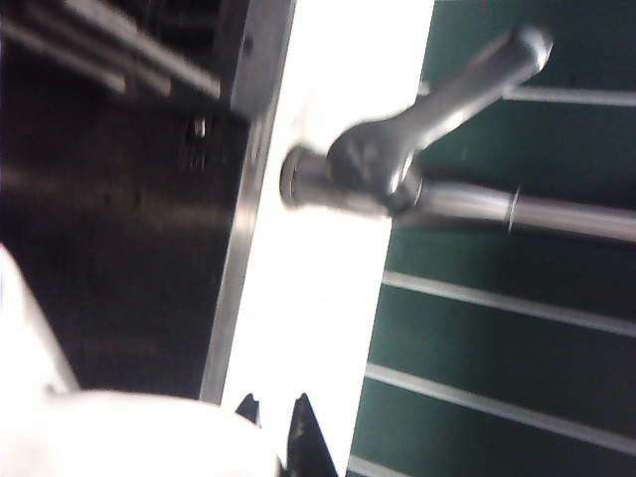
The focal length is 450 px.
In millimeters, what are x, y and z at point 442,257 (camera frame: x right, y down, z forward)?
(91, 16, 347)

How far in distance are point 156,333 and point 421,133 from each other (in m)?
0.179

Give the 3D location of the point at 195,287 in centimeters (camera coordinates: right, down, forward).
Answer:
(-7.1, 2.8, 24.9)

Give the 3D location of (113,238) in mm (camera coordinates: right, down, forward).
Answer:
(-124, 1, 269)

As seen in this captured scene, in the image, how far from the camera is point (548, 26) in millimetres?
329

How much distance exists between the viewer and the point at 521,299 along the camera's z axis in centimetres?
32.6

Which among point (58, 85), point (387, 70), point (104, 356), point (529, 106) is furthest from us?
point (387, 70)

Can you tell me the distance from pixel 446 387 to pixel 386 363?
48mm

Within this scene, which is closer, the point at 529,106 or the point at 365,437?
the point at 529,106

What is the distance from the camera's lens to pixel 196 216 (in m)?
0.251

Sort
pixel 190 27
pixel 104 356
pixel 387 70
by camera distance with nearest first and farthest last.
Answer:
pixel 190 27
pixel 104 356
pixel 387 70

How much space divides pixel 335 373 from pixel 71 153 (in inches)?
9.59

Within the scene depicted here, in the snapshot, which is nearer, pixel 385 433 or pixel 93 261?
pixel 93 261

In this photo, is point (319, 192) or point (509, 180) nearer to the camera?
point (319, 192)

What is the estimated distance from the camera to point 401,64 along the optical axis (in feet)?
1.161

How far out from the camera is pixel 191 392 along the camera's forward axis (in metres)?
0.246

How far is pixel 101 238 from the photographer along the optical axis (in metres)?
0.272

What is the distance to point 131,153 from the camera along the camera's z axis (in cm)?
26.7

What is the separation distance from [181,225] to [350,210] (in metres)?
0.104

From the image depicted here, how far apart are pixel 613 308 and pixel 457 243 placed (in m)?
0.109

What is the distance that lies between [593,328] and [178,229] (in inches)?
10.96

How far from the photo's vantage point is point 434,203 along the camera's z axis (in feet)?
0.859

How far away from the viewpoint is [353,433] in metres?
0.364
